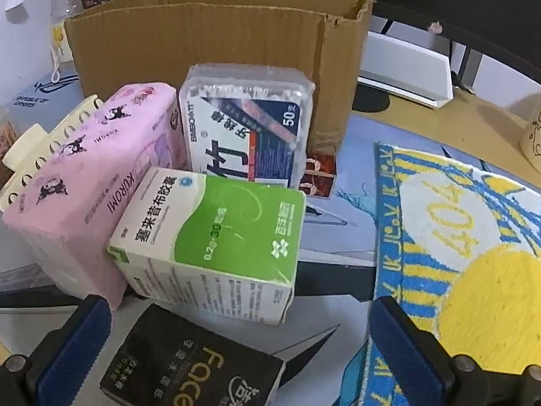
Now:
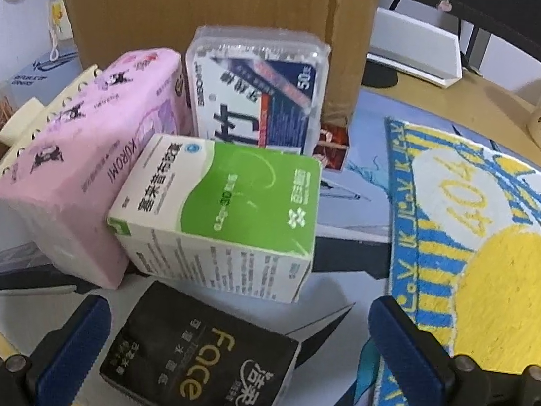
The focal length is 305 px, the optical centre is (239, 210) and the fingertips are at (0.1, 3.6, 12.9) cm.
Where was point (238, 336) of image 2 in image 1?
[227, 355]
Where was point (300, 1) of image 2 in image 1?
[288, 36]
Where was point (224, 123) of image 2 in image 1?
[215, 157]
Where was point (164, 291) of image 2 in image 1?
[160, 313]
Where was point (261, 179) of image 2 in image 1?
[248, 212]
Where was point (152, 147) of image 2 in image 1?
[149, 180]
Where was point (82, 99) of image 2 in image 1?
[83, 133]
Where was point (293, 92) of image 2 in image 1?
[278, 128]
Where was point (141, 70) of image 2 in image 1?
[138, 105]
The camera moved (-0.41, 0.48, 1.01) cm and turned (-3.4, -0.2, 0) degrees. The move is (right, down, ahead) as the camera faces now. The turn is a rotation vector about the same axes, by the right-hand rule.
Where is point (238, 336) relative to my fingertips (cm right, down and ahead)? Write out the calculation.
In image 1: (227, 355)
Lens distortion: too large to triangulate
Estimated depth ≈ 10.4 cm
Right of the camera ≈ 0.0 cm
Down from the camera ≈ 4.6 cm
Offset = (right, down, depth) - fingertips = (0.0, 4.6, 10.4) - (0.1, 3.6, 12.9) = (-0.1, 1.0, -2.5) cm
If I closed now, would that point be between the fingertips? maybe
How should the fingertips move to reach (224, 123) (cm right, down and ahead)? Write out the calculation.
In image 1: (215, 157)
Lens distortion: too large to triangulate
Estimated depth ≈ 12.7 cm
Right of the camera = (x - centre x) × depth / focal length = (224 - 239) × 12.7 / 305 = -0.6 cm
Down from the camera = (y - centre y) × depth / focal length = (123 - 210) × 12.7 / 305 = -3.6 cm
Offset = (right, down, depth) - fingertips = (-0.6, -3.6, 12.7) - (0.1, 3.6, 12.9) = (-0.7, -7.2, -0.2) cm
If I closed now, would that point be between the fingertips? no
